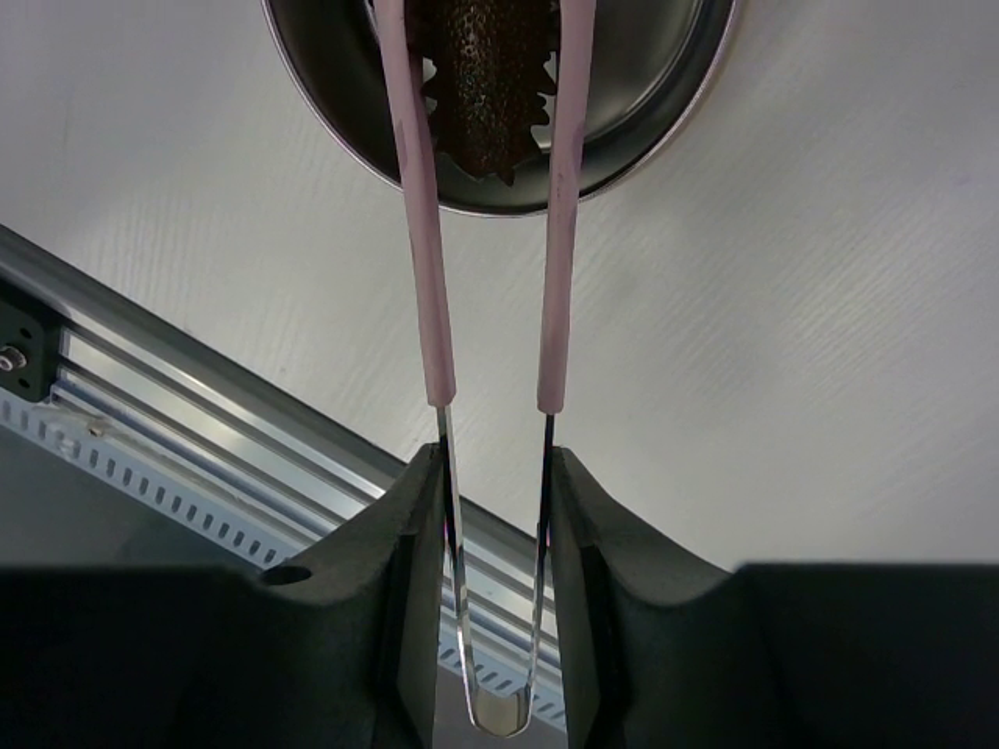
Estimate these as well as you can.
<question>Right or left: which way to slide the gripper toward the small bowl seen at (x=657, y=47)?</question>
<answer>right</answer>
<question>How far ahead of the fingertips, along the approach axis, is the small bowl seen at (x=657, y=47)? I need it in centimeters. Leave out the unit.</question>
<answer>9.7</answer>
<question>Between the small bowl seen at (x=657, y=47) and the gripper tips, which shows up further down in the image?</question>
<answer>the gripper tips</answer>
